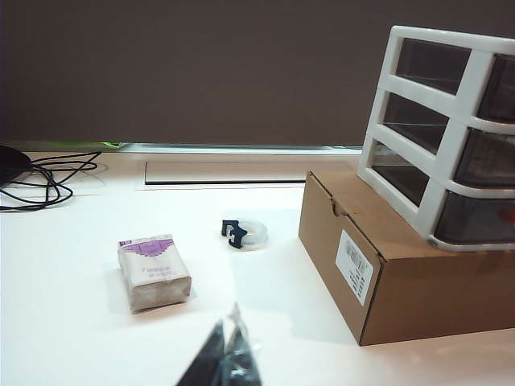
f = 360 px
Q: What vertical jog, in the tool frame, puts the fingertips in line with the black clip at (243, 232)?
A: 16.9 centimetres down
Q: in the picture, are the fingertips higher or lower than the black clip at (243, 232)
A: lower
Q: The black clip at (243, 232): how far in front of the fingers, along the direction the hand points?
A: about 28.9 centimetres
